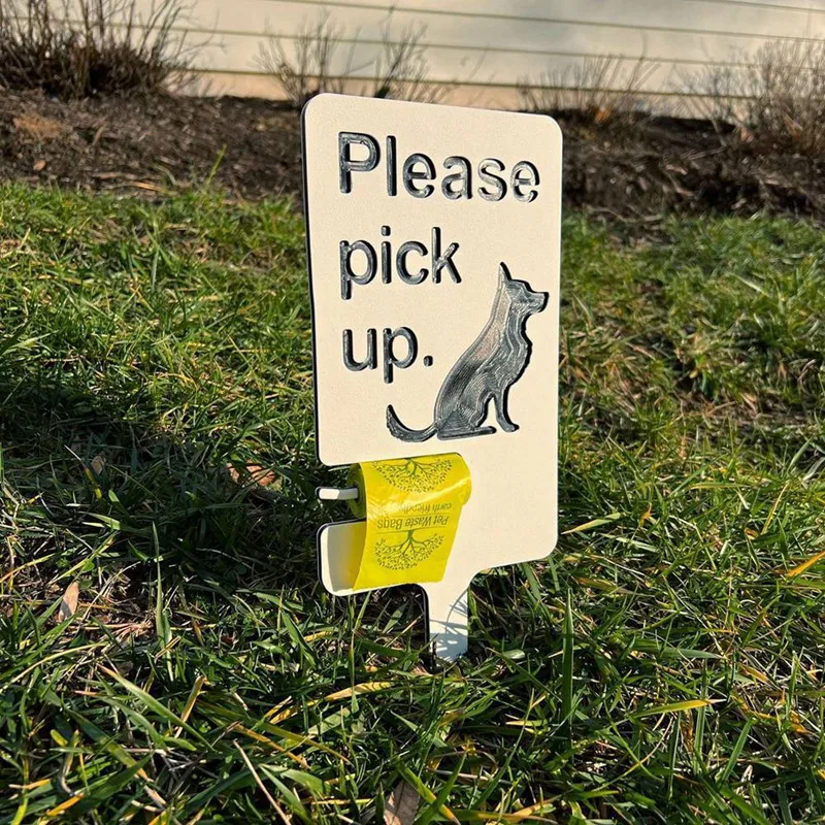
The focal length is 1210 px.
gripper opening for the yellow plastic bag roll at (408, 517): 2.4 inches
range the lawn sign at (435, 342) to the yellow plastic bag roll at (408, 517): 3.8 inches
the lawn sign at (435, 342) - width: 5.0 inches
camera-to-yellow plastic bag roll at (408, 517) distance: 24.6 inches
